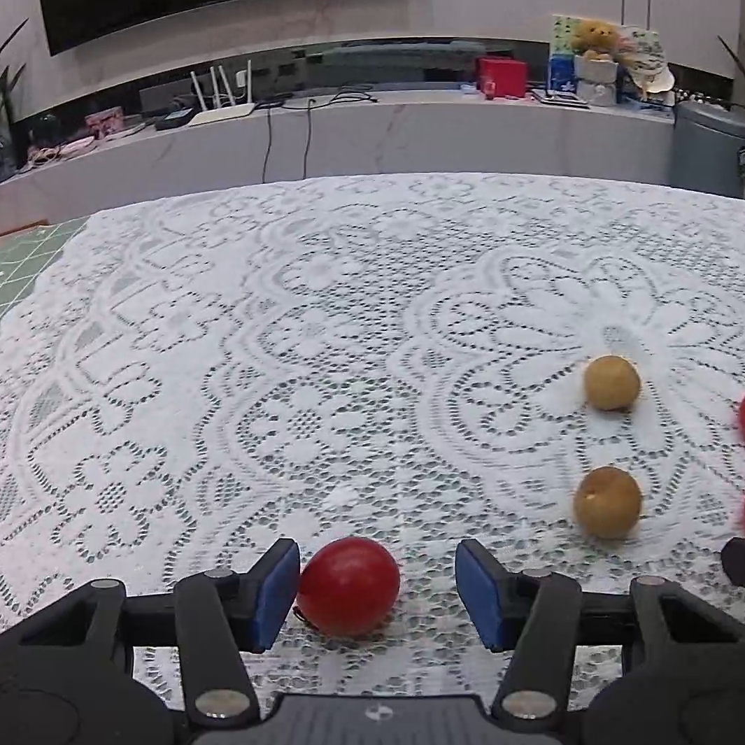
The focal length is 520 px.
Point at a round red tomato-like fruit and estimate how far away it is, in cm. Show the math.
Position in the image: (349, 584)
Endpoints: (308, 561), (389, 612)
Span in pixels = √((389 - 308)² + (612 - 561)²) = 96 px
Real span ≈ 2.9 cm
Distance from the camera = focal length × real span / span in pixels = 520 × 2.9 / 96 = 15.7 cm
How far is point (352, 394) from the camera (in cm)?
24.8
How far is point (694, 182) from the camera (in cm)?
118.3
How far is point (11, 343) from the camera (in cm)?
31.7
